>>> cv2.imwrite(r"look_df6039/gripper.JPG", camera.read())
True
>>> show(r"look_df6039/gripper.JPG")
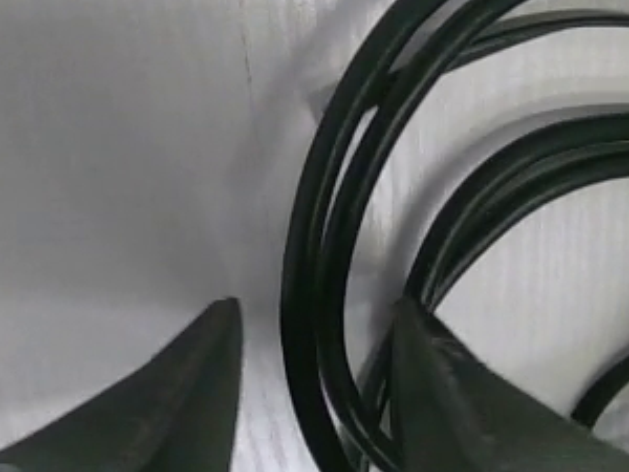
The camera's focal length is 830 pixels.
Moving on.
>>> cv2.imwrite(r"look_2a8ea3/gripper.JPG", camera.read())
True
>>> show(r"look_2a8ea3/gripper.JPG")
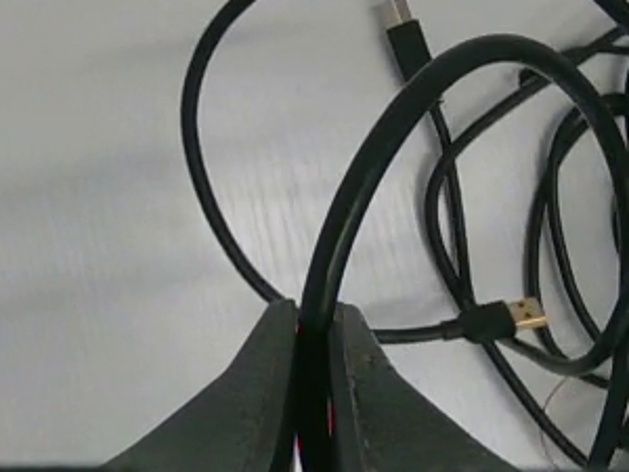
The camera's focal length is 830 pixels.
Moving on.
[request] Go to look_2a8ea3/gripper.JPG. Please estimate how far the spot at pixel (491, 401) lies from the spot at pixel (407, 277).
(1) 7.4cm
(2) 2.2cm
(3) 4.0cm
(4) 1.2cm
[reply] 1
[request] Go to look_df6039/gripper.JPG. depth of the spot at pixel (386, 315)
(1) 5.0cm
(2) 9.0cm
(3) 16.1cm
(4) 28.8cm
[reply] 3
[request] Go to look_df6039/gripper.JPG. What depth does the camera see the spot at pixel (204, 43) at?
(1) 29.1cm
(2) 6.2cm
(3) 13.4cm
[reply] 3
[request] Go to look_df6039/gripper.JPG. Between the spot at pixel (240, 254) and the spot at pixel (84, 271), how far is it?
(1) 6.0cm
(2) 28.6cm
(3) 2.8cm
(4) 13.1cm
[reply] 3
